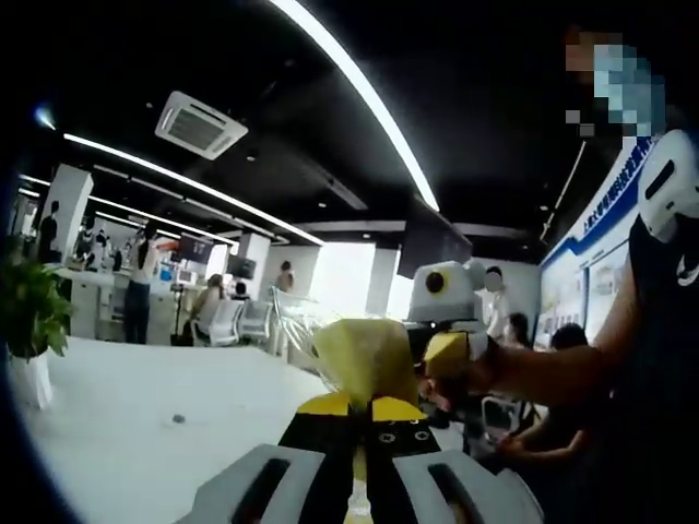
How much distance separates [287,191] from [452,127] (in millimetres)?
2766

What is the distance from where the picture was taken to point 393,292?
4.550 meters

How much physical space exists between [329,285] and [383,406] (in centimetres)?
511.5

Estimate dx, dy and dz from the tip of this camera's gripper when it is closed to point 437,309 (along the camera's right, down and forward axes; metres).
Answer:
(0.085, -0.021, 0.117)

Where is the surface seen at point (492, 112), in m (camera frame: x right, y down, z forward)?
(1.113, -1.447, 1.335)

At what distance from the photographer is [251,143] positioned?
89.11 inches

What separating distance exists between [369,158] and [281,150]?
111.6 centimetres

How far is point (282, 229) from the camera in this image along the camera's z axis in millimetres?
5329

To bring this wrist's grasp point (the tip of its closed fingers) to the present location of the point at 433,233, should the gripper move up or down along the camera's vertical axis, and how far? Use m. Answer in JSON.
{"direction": "up", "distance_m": 0.262}

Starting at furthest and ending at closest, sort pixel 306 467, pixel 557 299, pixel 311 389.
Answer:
pixel 557 299
pixel 311 389
pixel 306 467

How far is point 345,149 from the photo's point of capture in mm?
2371

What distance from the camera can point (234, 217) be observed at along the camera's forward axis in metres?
4.665

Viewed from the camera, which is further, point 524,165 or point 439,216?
point 524,165

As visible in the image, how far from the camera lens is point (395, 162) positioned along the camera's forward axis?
2489 mm

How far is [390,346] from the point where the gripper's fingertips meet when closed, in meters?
0.024

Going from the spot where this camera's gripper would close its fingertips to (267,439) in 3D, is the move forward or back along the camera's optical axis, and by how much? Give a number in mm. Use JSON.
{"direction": "forward", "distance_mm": 305}

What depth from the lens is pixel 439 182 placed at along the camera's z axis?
2609mm

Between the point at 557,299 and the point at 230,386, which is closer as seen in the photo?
the point at 230,386

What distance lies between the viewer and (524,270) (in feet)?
11.035

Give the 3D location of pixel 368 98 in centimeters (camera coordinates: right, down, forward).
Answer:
(4.7, -123.7, 119.5)

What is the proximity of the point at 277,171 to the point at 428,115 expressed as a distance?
224.8cm

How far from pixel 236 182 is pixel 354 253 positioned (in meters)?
2.908

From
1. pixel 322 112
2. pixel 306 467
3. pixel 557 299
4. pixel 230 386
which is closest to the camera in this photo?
pixel 306 467

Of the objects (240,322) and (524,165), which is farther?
(240,322)

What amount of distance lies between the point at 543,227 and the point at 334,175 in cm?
317.3

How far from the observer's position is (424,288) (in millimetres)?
253

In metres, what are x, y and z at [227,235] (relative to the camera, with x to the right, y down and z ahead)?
(-3.722, -1.311, 5.572)
